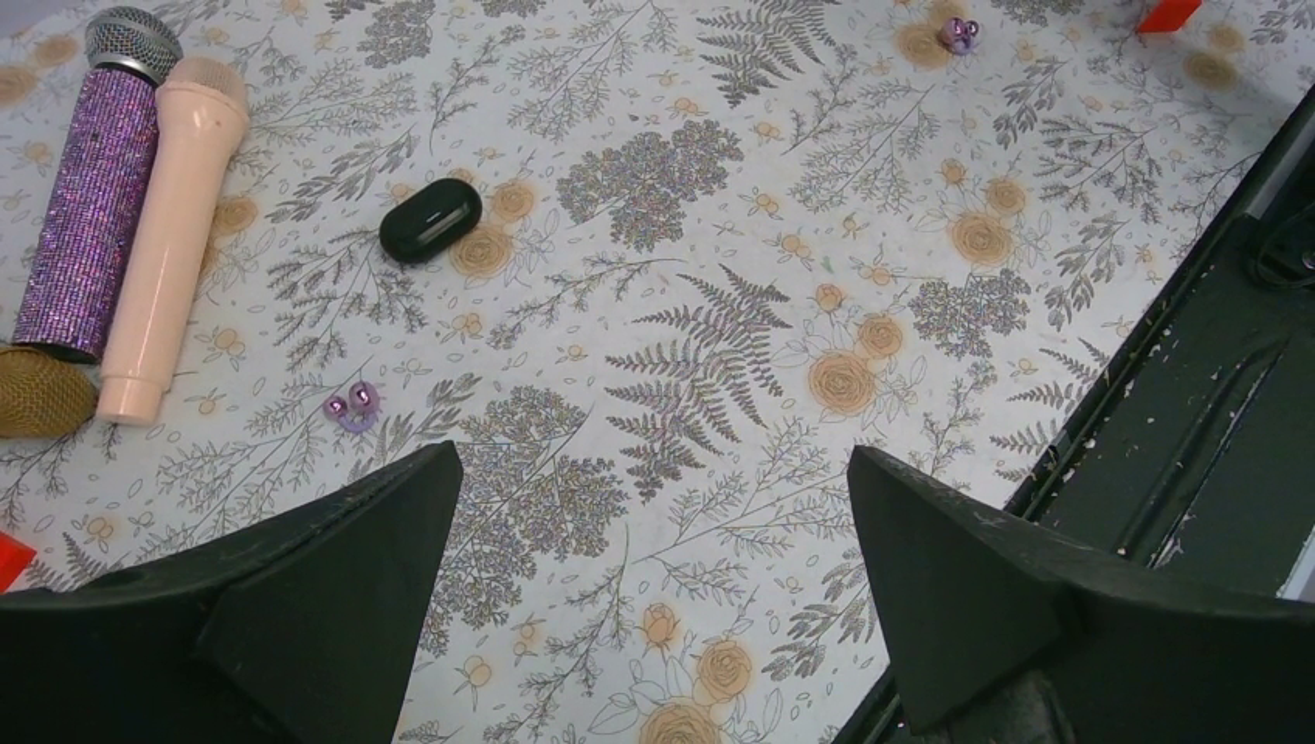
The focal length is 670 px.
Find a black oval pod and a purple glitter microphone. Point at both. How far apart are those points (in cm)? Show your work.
Black oval pod: at (427, 223), depth ≈ 40.0 cm
Purple glitter microphone: at (70, 298), depth ≈ 36.1 cm
Offset in the image plane ≈ 18.9 cm
Depth offset = 40.0 − 36.1 = 3.9 cm
Total distance = √(offset in the image plane² + depth offset²) = √(18.9² + 3.9²) = 19.3 cm
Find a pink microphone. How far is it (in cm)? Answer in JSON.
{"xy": [203, 92], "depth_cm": 40.3}
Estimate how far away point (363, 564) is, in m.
0.103
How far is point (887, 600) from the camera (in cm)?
12.5
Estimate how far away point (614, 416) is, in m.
0.384
